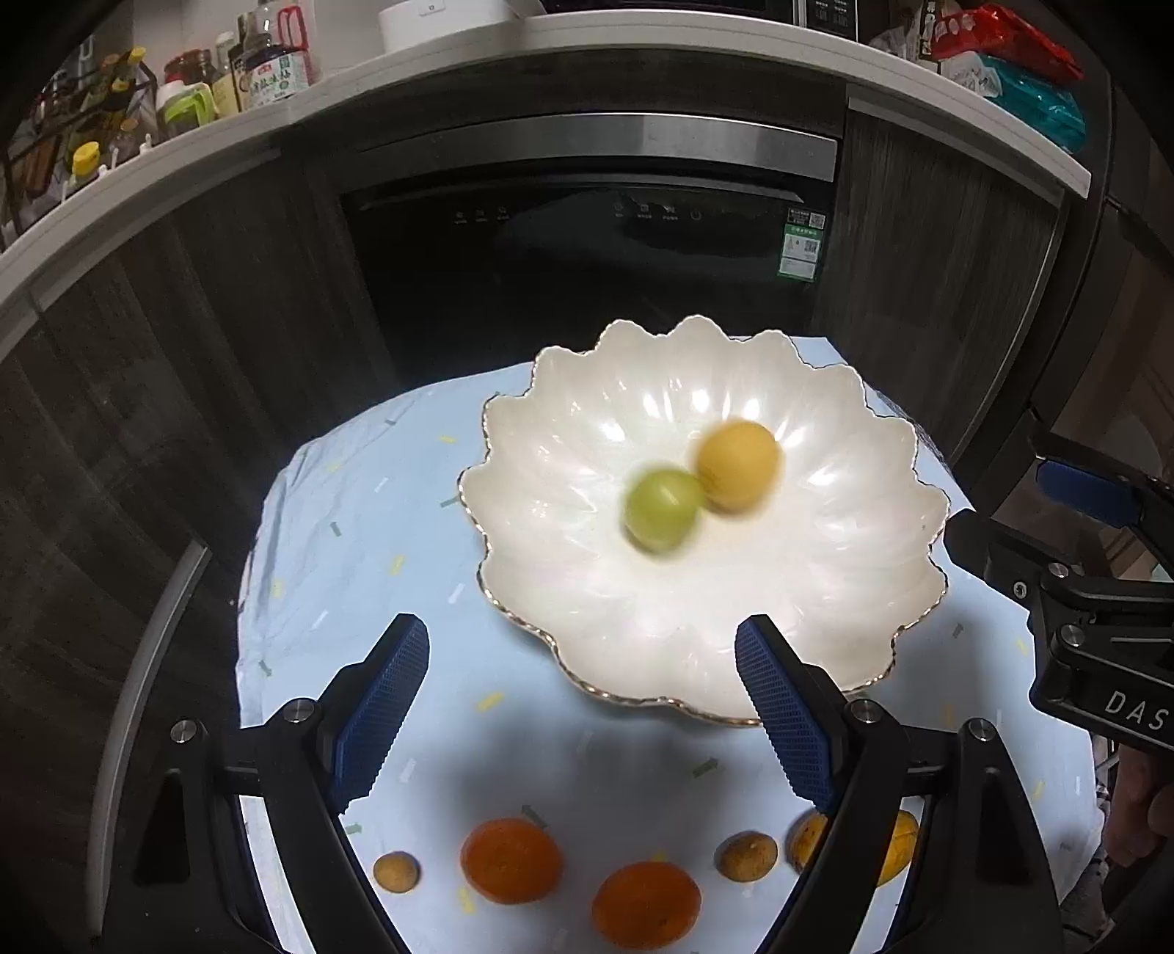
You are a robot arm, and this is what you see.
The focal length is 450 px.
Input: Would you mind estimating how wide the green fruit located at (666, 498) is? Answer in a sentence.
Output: To grasp the green fruit located at (666, 498), the gripper must open about 41 mm.
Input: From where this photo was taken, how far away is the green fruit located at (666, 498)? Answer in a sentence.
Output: The distance between the lens and the green fruit located at (666, 498) is 247 mm.
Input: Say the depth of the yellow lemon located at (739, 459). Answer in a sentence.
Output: In this image, the depth of the yellow lemon located at (739, 459) is roughly 251 mm.
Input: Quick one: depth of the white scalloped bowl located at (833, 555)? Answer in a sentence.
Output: The range from the camera to the white scalloped bowl located at (833, 555) is 253 mm.
